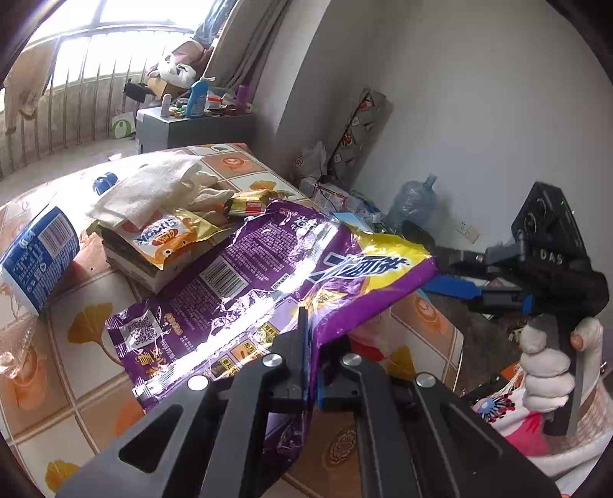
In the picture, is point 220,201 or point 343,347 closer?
point 343,347

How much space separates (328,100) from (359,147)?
0.39m

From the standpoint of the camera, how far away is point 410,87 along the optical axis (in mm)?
1167

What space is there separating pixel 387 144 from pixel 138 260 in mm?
1654

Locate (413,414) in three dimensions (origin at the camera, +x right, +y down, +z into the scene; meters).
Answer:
(0.034, 0.049, 0.056)

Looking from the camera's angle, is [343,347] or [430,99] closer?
[343,347]

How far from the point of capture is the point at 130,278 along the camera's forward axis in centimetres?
17.9

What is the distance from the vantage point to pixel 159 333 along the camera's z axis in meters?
0.16

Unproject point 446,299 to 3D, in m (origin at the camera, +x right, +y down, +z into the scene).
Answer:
(0.832, 0.252, 1.204)

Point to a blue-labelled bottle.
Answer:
(38, 249)

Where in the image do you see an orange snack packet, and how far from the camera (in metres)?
[164,238], 0.177 metres

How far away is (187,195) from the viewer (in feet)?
0.83

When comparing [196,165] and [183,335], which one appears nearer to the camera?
[183,335]

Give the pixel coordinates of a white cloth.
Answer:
[145,192]

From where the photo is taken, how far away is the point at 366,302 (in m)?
0.09

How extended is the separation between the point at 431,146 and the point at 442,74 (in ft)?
1.78

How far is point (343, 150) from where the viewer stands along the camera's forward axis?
4.903ft

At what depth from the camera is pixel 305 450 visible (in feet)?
0.43

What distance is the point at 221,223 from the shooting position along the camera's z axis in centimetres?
27.8

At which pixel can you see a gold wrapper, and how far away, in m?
[248, 205], 0.252 m

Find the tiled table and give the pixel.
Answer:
[76,383]

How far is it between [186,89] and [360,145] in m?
1.23
